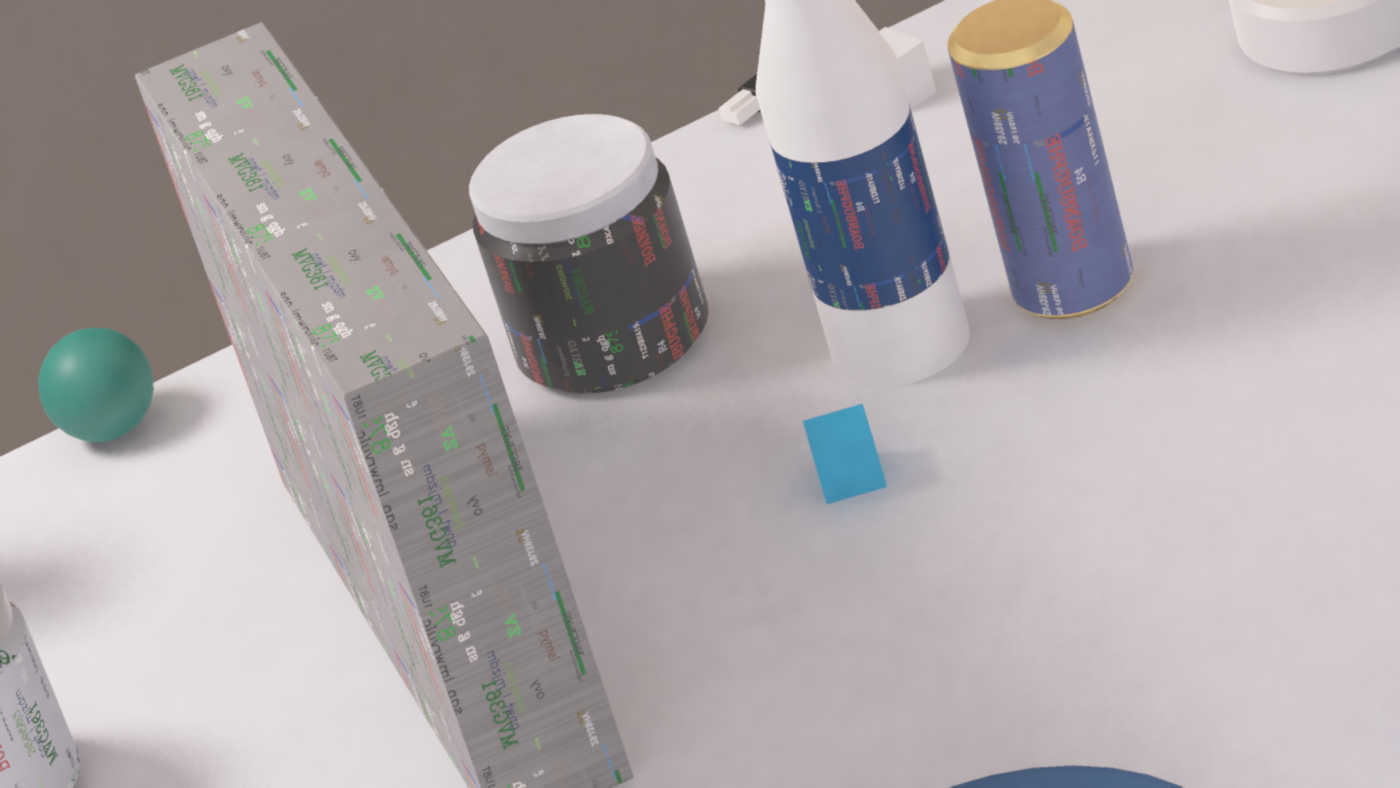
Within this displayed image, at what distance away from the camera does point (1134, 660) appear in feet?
6.528

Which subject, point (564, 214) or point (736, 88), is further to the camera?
point (736, 88)

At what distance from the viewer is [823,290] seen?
7.121 feet

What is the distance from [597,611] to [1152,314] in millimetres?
273

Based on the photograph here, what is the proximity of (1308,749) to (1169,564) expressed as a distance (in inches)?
5.44

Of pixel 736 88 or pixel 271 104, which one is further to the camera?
pixel 736 88

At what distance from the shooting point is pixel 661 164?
2232 millimetres

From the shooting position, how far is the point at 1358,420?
6.830 feet

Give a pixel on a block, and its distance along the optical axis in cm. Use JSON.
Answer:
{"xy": [844, 453], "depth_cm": 211.4}

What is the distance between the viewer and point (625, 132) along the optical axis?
222.5 centimetres

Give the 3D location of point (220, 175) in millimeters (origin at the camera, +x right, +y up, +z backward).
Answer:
(-189, 86, -2038)

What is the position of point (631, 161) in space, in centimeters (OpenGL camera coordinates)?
(-2.9, 9.9, -220.4)

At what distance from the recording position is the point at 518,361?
2.252 metres

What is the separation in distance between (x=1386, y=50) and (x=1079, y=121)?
0.214 meters

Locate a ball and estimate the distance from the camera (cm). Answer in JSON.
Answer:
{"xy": [96, 384], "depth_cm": 227.2}

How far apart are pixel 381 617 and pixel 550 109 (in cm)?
75.2

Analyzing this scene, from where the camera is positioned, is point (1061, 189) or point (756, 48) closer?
point (1061, 189)

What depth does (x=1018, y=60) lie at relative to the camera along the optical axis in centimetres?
211.9

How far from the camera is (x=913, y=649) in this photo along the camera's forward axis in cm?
203.1
